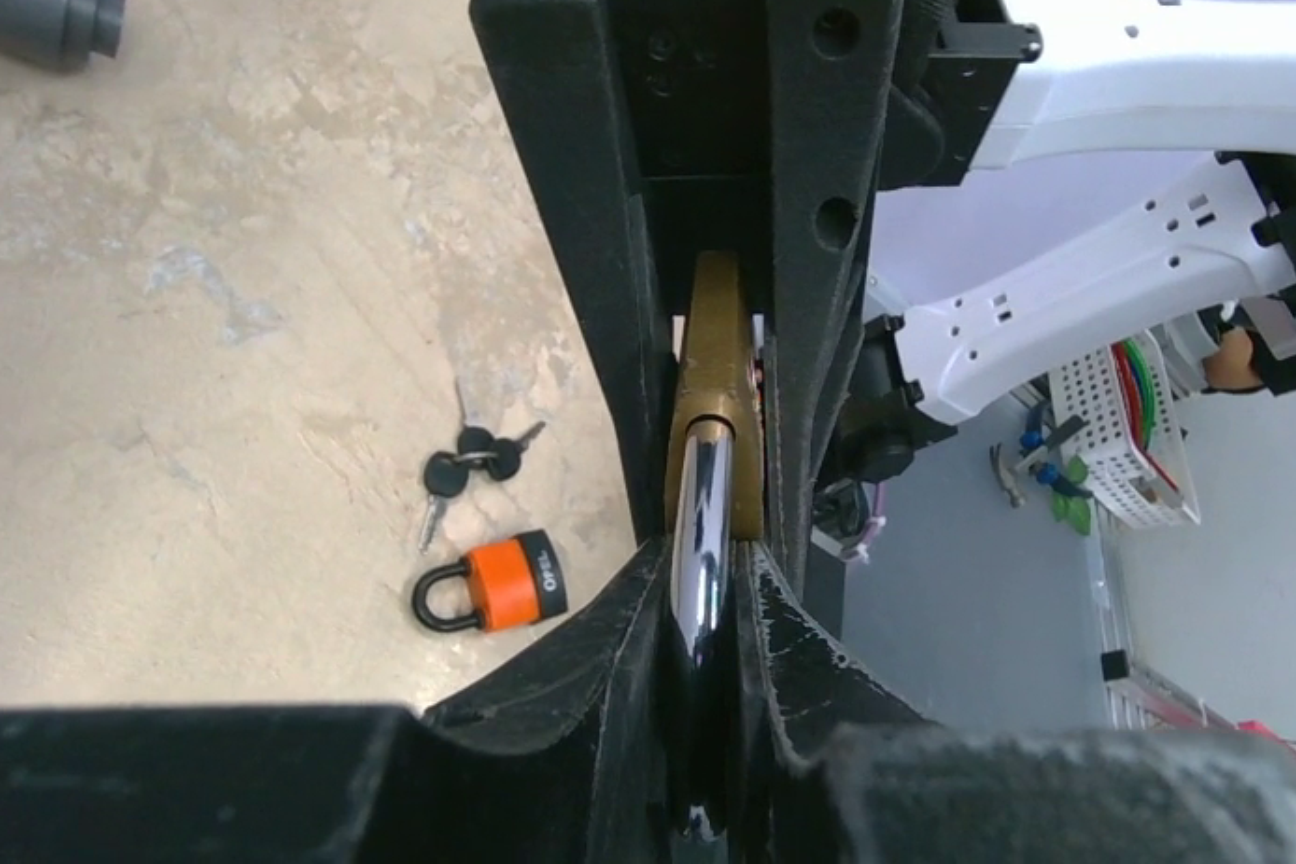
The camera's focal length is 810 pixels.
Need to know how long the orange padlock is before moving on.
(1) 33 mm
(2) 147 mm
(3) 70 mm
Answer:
3
